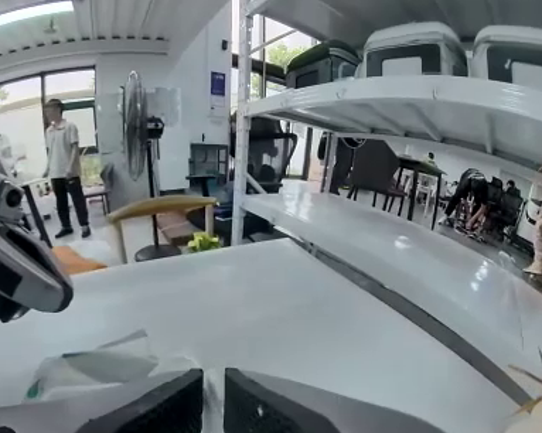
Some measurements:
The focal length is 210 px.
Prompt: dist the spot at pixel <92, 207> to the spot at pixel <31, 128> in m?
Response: About 1.70 m.

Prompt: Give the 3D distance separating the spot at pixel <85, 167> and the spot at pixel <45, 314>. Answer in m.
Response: About 3.75 m.

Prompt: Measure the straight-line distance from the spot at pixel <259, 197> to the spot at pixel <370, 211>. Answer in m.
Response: About 0.49 m.

